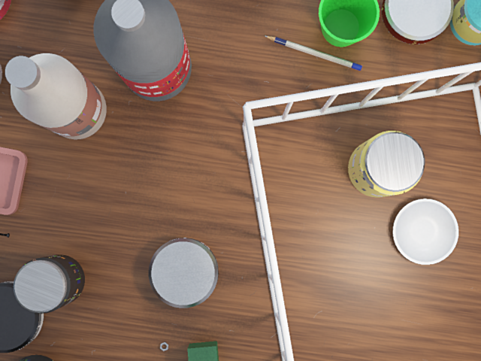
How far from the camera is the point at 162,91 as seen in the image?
1.115m

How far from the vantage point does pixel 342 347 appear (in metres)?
1.176

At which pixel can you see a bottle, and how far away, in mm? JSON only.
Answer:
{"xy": [144, 46], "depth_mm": 924}

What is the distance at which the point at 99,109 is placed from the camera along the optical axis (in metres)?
1.134

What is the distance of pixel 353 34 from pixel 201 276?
0.357m

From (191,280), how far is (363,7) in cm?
39.3

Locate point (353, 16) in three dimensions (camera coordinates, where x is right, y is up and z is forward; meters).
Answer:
(0.143, 0.207, 1.190)

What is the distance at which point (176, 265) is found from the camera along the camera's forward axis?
1.145 m

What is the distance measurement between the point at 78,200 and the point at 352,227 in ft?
1.132

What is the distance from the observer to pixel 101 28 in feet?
3.080

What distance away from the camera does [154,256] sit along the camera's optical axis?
114.8 centimetres

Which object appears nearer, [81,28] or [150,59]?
[150,59]

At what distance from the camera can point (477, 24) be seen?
1.101 metres

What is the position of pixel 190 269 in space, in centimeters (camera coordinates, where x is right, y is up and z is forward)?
(-6.1, -10.8, 114.5)

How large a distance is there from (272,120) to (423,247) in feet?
0.809

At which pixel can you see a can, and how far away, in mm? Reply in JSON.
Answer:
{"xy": [183, 272], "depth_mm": 1145}

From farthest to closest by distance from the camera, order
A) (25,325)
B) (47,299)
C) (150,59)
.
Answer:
(25,325) > (47,299) > (150,59)

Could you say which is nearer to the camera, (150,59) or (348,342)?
(150,59)

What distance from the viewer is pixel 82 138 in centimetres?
117.9
